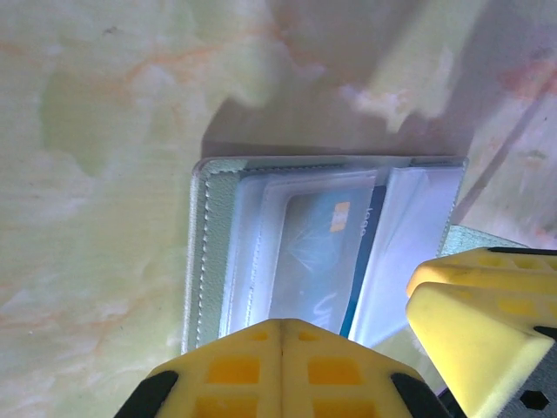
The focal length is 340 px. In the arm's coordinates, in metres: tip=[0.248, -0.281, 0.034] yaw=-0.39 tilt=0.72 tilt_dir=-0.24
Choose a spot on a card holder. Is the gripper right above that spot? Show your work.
Card holder: pixel (204, 261)
Going straight down, the gripper lands at: (251, 290)
Gap right in the image: about -0.011 m
Gap up in the image: about 0.012 m
Image right, in the arm's axes = (cos(yaw), sin(yaw)) = (cos(-0.39), sin(-0.39)) = (0.925, -0.380)
Image up, in the arm's axes = (-sin(yaw), cos(yaw)) = (0.380, 0.925)
Move = gap right * image right + gap up * image up = -0.011 * (0.925, -0.380) + 0.012 * (0.380, 0.925) = (-0.006, 0.015) m
Target = tip + move = (0.248, -0.281) + (-0.006, 0.015) = (0.242, -0.266) m
Length of the move = sqrt((-0.006)^2 + 0.015^2) = 0.016 m
Lined up (within 0.02 m)? 0.016 < 0.02, so yes
